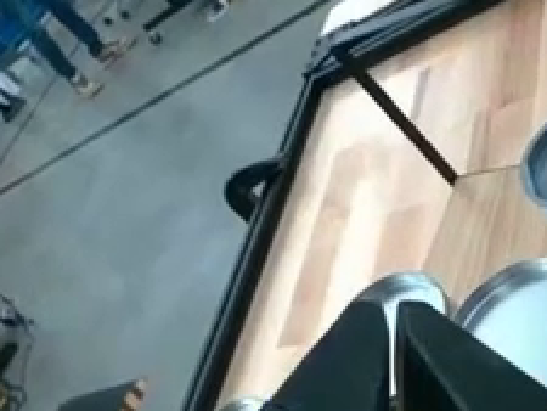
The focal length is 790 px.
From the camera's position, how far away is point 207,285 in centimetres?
269.4

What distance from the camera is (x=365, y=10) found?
36.72 inches

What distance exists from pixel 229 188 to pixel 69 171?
3952 millimetres

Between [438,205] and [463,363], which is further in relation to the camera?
[438,205]

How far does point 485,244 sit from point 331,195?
265 millimetres

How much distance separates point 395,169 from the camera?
692 millimetres

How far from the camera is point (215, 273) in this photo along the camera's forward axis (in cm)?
271.4

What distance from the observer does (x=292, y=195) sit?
0.79 meters

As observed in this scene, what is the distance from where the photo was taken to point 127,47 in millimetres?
5404

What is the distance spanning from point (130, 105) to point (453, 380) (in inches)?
182.07

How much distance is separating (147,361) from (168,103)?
1.82 meters

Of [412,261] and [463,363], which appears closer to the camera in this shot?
[463,363]

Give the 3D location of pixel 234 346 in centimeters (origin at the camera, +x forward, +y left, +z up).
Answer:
(69.3, 3.3, -12.3)

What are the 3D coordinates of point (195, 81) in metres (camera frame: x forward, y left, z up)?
(4.069, 0.391, 0.636)

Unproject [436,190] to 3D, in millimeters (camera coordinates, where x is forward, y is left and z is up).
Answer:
(632, -133, 12)

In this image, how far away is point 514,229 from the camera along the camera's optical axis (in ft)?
1.56

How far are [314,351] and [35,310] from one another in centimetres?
375.0

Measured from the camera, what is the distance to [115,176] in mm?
4004

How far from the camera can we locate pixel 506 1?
2.414 ft

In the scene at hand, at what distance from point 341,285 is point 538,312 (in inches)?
13.29
